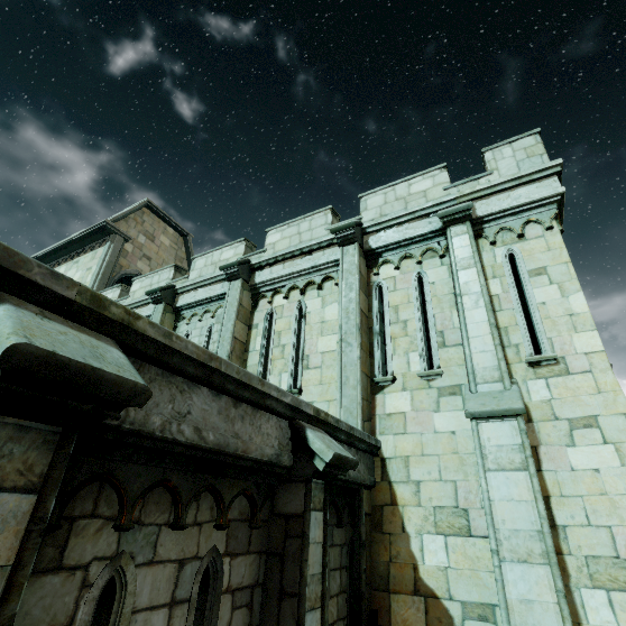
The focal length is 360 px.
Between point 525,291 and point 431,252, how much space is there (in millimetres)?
2242

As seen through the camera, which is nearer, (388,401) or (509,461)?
(509,461)

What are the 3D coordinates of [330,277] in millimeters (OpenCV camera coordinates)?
(478, -941, 9542)

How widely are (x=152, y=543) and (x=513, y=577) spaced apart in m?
4.55

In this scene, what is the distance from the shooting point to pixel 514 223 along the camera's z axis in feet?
24.9

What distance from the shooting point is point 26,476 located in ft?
6.30

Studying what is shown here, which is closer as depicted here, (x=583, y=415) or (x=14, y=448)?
(x=14, y=448)

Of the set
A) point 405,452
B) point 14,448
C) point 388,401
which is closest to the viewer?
point 14,448

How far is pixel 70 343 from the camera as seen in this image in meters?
2.04

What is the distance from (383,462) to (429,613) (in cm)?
221

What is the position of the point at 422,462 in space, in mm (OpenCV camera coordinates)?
(1958, 2668, 6321)

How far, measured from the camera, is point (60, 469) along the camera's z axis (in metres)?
2.02

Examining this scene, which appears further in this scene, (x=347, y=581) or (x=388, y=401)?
(x=388, y=401)

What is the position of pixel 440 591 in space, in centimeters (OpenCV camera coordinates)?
(191, 416, 527)

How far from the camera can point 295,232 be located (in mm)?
10803

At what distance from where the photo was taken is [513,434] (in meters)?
5.43

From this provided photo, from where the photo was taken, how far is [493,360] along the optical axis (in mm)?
6283

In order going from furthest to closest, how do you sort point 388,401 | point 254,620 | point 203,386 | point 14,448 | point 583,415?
point 388,401 → point 583,415 → point 254,620 → point 203,386 → point 14,448

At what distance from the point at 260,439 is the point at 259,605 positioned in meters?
1.68

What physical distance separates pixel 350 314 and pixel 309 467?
4.26 m

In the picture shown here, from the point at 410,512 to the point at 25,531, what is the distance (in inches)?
223

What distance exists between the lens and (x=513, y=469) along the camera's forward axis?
205 inches

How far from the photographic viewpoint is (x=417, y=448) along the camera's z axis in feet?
21.3
